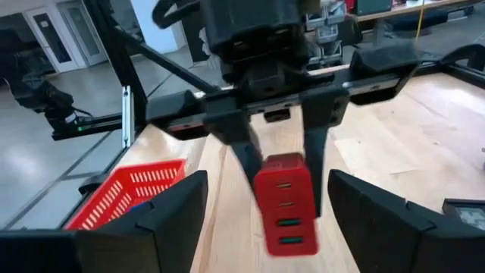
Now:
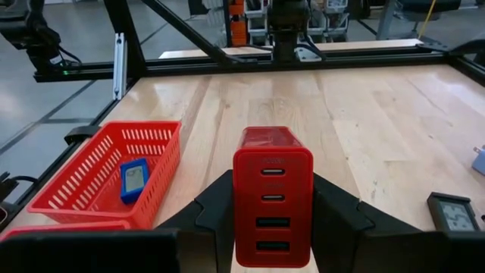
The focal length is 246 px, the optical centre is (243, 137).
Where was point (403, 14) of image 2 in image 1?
[394, 33]
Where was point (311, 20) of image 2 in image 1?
[307, 52]
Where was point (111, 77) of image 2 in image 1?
[120, 127]
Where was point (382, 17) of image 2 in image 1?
[374, 39]
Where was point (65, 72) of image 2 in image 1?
[79, 128]
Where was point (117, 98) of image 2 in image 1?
[126, 145]
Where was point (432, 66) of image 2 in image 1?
[426, 76]
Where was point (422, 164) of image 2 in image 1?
[431, 171]
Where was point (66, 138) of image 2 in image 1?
[80, 189]
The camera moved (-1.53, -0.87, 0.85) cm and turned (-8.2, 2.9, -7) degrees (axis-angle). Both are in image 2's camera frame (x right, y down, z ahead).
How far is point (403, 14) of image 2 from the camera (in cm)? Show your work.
In image 1: (394, 33)
Lens distortion: small
Corrected for the turn = (394, 33) rotated by (8.2, -2.9, 7) degrees = (401, 13)
Parallax in x = 401 - 403 = -2 px, too small to triangulate
Estimated depth: about 243.6 cm
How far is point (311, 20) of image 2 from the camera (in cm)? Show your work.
In image 1: (307, 52)
Lens distortion: small
Corrected for the turn = (307, 52) rotated by (8.2, -2.9, 7) degrees = (310, 20)
Parallax in x = 310 - 311 = -1 px, too small to triangulate
Estimated depth: about 206.6 cm
